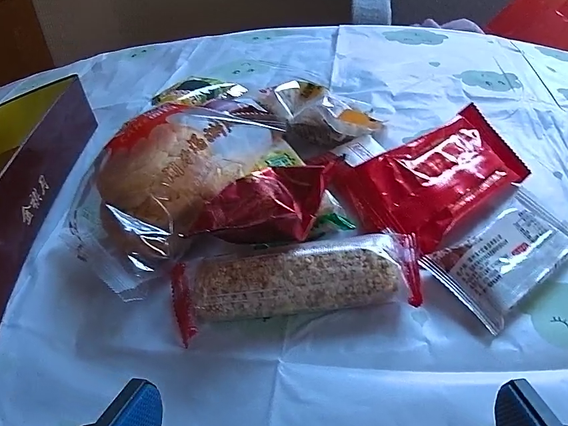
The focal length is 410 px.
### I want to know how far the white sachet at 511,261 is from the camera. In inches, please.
7.2 inches

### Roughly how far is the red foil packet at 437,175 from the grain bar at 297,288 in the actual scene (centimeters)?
10.4 centimeters

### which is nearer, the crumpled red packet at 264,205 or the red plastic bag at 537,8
The crumpled red packet

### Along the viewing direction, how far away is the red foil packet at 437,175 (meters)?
0.217 meters

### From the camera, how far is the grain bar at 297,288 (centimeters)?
17.1 centimeters

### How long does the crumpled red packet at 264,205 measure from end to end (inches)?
2.2 inches

